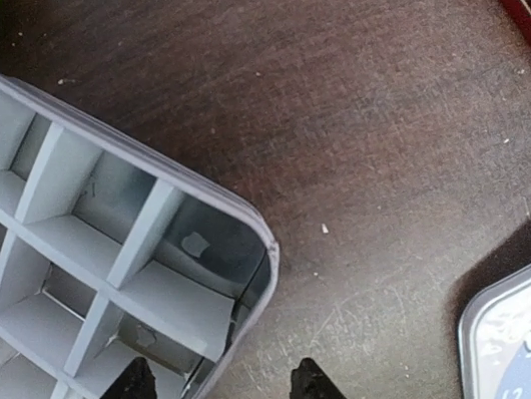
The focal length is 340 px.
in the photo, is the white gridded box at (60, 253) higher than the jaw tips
Yes.
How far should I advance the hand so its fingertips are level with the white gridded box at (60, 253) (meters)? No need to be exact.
The remaining forward travel before the fingers are even with the white gridded box at (60, 253) is 0.03 m.
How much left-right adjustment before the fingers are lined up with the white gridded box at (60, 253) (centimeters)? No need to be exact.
Measured sideways from the fingers, the position of the white gridded box at (60, 253) is 6 cm left.
